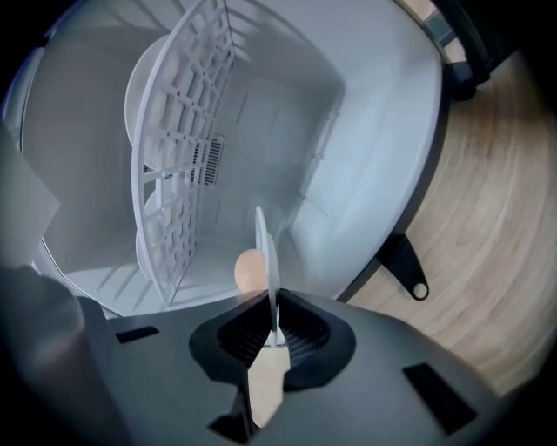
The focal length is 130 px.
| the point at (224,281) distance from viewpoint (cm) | 22.0 |
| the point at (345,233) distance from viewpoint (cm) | 10.5 |
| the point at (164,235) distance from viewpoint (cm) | 11.9 |
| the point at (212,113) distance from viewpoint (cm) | 15.2 |
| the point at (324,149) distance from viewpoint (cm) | 16.2 |
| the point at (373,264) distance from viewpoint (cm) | 9.1 |
